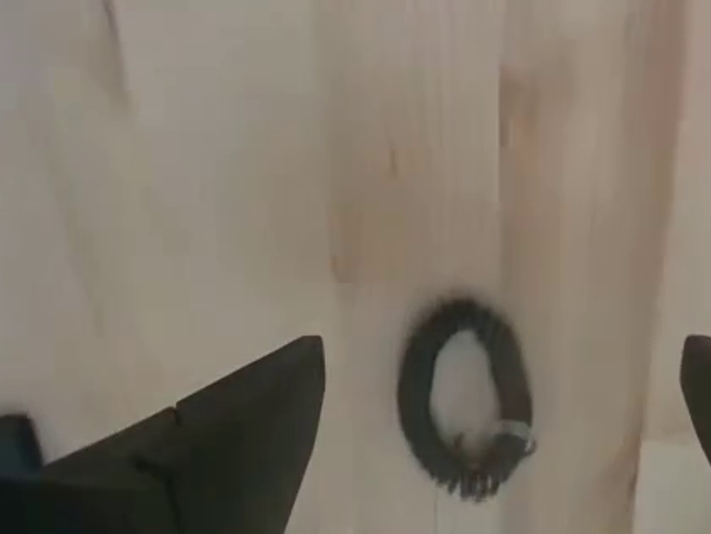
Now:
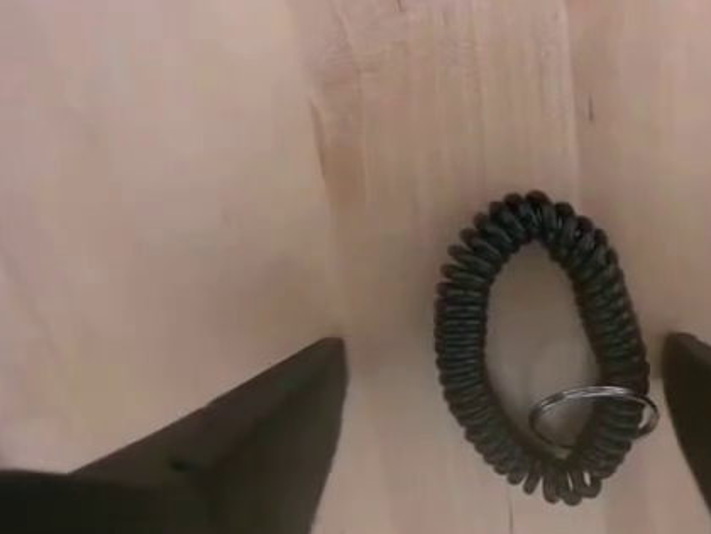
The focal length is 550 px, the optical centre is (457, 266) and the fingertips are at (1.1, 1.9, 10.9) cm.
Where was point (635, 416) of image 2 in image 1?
[522, 445]
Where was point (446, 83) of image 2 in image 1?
[419, 222]
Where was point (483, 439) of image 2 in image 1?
[422, 455]
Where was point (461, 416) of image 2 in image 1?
[412, 435]
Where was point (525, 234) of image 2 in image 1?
[462, 325]
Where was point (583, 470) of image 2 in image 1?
[487, 477]
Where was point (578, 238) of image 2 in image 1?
[496, 329]
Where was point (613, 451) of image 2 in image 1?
[507, 466]
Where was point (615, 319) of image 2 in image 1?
[514, 380]
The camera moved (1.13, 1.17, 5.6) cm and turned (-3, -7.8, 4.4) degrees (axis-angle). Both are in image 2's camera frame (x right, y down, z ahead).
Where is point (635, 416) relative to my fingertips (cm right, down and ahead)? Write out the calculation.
In image 1: (522, 445)
Lens distortion: small
Without the rotation = (522, 445) rotated by (3, 7.8, -4.4) degrees = (611, 410)
Disparity in x = 611 - 635 = -24 px
Pixels from centre = 611 - 457 = 154 px
Depth = (focal length · move right - pixels from centre · move ahead) / disparity = (550 · 1.13 - 154 · 5.6) / (-24) = (621.5 - 862.4) / (-24) = -240.9 / (-24) = 10.0 cm
Right of the camera = (x - centre x) · depth / focal length = (635 - 457) · 10.0 / 550 = 3.2 cm
Down from the camera = (y - centre y) · depth / focal length = (416 - 266) · 10.0 / 550 = 2.7 cm
From the fingertips = (right, down, depth) - fingertips = (3.2, 2.7, 10.0) - (1.1, 1.9, 10.9) = (2.1, 0.8, -0.9) cm
Between the fingers? maybe
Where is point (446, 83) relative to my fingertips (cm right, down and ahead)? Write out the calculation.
In image 1: (419, 222)
Lens distortion: small
Without the rotation = (419, 222) rotated by (3, 7.8, -4.4) degrees = (490, 193)
Disparity in y = 193 - 83 = 110 px
Pixels from centre = 193 - 266 = -73 px
Depth = (focal length · move down - pixels from centre · move ahead) / disparity = (550 · 1.17 - (-73) · 5.6) / 110 = (643.5 - (-408.8)) / 110 = 1052.3 / 110 = 9.6 cm
Right of the camera = (x - centre x) · depth / focal length = (446 - 457) · 9.6 / 550 = -0.2 cm
Down from the camera = (y - centre y) · depth / focal length = (83 - 266) · 9.6 / 550 = -3.2 cm
From the fingertips = (right, down, depth) - fingertips = (-0.2, -3.2, 9.6) - (1.1, 1.9, 10.9) = (-1.3, -5.1, -1.3) cm
Between the fingers? no
